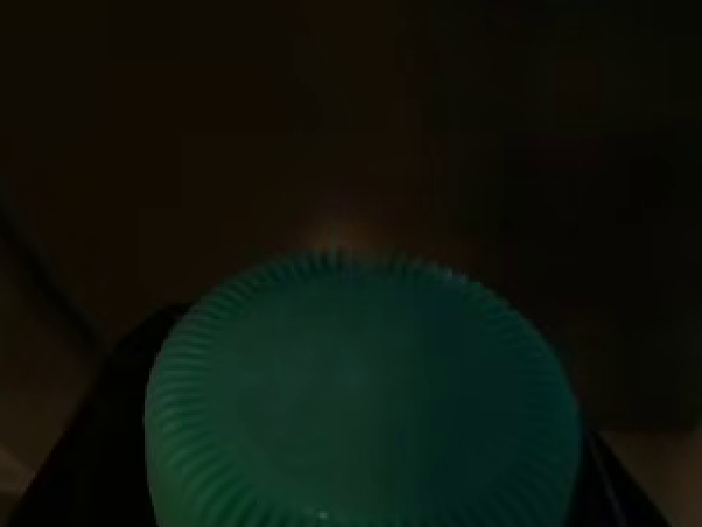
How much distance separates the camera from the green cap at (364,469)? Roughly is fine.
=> 67 millimeters
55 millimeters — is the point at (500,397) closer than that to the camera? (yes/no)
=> No
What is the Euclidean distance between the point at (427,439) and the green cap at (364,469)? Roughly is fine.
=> 5 millimeters
